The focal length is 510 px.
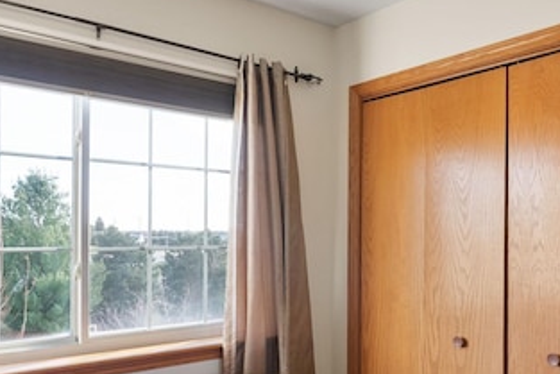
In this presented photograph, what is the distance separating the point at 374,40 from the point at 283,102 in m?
0.60

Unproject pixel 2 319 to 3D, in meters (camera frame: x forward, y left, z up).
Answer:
(1.99, 1.11, -0.54)

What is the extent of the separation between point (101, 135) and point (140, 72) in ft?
1.08

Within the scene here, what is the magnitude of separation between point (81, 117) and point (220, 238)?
88 centimetres

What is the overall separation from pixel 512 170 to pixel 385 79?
32.8 inches

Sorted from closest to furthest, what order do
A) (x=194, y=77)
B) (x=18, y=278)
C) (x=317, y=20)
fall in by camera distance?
1. (x=18, y=278)
2. (x=194, y=77)
3. (x=317, y=20)

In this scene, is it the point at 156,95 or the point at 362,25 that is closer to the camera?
the point at 156,95

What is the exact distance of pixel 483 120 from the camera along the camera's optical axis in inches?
90.8

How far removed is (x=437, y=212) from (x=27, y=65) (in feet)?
6.10

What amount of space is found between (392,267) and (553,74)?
1.11 meters

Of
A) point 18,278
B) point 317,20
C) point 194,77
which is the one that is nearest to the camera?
point 18,278

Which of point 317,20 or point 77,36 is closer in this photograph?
point 77,36

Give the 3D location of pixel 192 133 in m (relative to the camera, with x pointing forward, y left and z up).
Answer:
(2.59, 0.44, 0.25)

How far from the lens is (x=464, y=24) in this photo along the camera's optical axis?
239cm

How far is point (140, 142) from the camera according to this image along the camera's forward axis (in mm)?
2414

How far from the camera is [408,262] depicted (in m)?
2.53

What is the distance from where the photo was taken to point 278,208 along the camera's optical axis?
258cm

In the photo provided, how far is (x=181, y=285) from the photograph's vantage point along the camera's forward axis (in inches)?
98.1

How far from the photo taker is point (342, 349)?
2804mm

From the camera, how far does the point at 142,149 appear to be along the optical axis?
95.2 inches

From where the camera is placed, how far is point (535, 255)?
205cm

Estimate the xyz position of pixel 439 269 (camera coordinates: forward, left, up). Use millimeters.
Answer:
(2384, -749, -397)

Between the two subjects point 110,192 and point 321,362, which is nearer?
point 110,192
